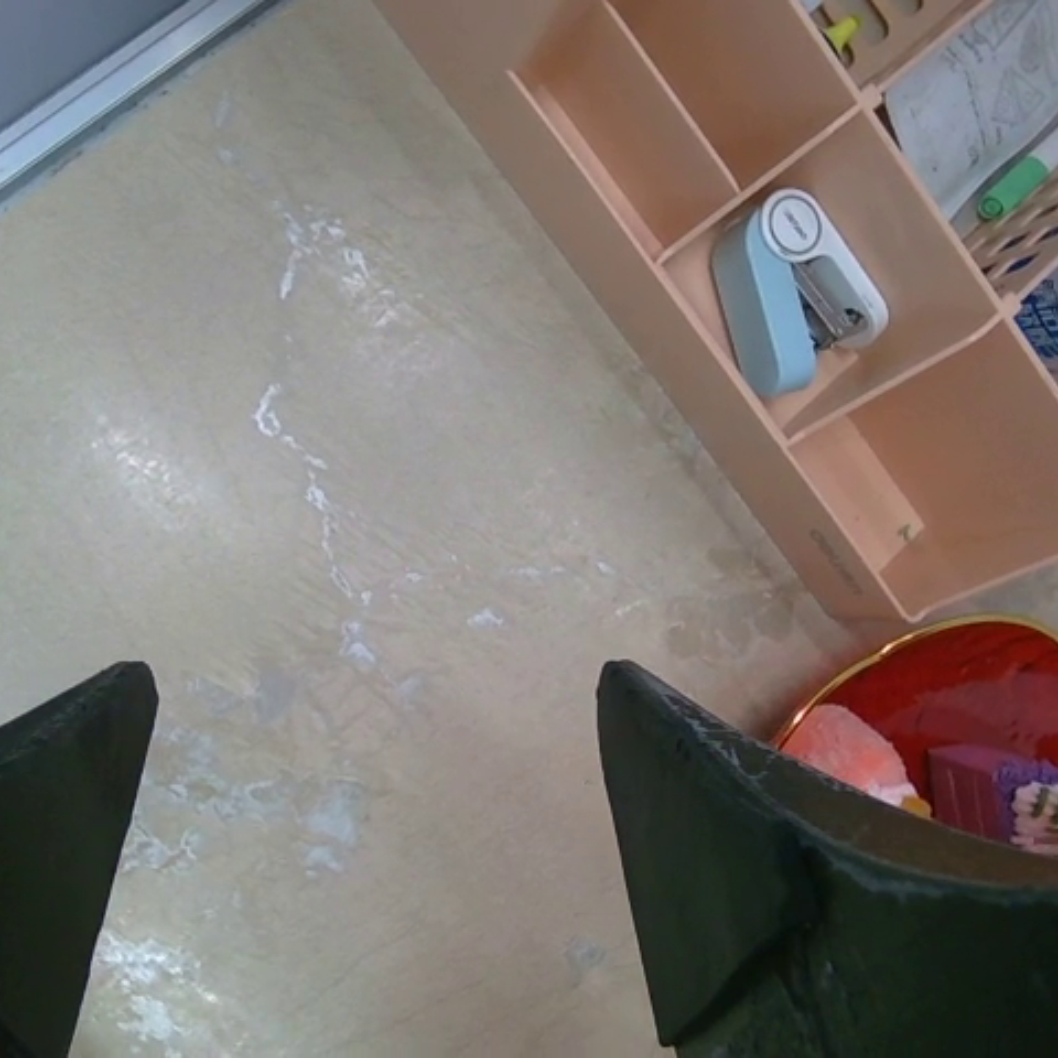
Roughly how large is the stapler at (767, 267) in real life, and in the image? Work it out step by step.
True size ≈ 5.6 cm
Opposite edges: (739, 223), (821, 349)
Size in the image = √((821 - 739)² + (349 - 223)²) = 150 px
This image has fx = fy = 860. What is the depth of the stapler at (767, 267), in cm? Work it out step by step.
Depth = focal length × true size / size in the image = 860 × 5.6 / 150 = 32.1 cm
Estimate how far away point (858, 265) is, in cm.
30.0
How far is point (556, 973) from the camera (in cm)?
31.9
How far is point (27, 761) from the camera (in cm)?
9.9
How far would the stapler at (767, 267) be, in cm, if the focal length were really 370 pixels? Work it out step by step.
Depth = focal length × true size / size in the image = 370 × 5.6 / 150 = 13.8 cm
